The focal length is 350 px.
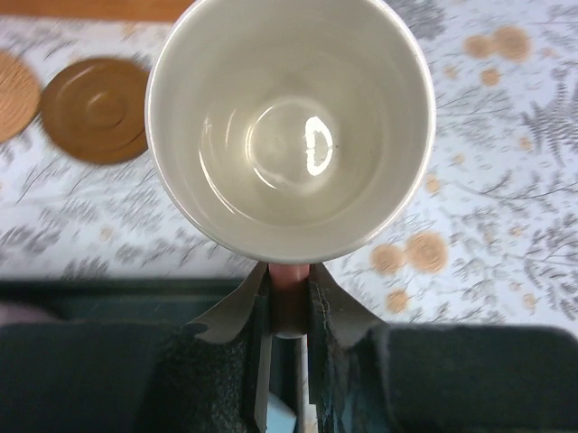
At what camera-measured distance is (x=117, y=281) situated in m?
0.28

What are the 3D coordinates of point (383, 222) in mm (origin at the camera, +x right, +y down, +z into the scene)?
(25, 0, 98)

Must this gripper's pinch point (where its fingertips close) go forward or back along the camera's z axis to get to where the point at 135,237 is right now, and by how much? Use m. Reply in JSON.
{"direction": "forward", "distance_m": 0.162}

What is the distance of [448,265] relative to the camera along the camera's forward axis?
33.0 centimetres

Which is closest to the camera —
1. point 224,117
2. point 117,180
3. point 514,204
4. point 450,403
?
point 450,403

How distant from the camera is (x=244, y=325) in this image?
0.250 ft

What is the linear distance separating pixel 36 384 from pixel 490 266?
1.214 feet

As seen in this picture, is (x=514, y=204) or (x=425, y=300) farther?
(x=514, y=204)

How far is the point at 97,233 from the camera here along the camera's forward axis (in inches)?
12.17

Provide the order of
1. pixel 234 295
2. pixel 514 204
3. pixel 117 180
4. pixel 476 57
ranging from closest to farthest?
pixel 234 295 < pixel 117 180 < pixel 514 204 < pixel 476 57

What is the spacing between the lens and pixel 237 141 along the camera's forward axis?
130 mm

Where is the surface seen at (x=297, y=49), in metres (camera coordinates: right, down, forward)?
(0.002, -0.055, 0.113)

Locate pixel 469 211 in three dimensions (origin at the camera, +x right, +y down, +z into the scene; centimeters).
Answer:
(17.3, -0.9, 34.3)

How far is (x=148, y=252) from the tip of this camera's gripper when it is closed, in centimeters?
20.4

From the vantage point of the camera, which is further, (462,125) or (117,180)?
(462,125)

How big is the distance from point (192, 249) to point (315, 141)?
0.692ft

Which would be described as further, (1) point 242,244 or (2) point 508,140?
(2) point 508,140

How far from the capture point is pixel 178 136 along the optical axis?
0.10 m

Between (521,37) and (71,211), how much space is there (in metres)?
0.50

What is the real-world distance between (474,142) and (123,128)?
345 millimetres

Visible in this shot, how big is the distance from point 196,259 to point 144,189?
0.08 metres

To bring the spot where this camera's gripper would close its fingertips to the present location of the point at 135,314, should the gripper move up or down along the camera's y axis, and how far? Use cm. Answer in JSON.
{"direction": "down", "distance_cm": 6.1}

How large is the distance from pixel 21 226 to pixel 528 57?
541 millimetres

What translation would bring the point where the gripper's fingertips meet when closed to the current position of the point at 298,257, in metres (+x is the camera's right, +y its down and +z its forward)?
(0.002, -0.008, -0.048)

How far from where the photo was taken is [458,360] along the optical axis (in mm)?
32

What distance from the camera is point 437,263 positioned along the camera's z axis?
0.33 metres

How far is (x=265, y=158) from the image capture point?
0.14m
